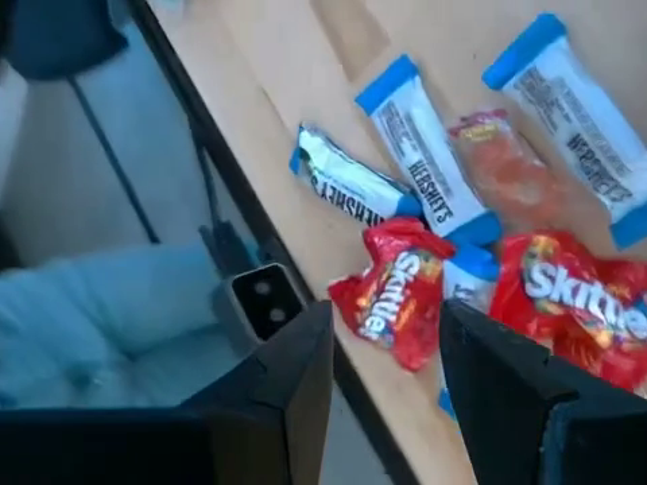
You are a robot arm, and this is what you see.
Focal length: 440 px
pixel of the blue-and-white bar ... <417, 160>
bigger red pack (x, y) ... <605, 306>
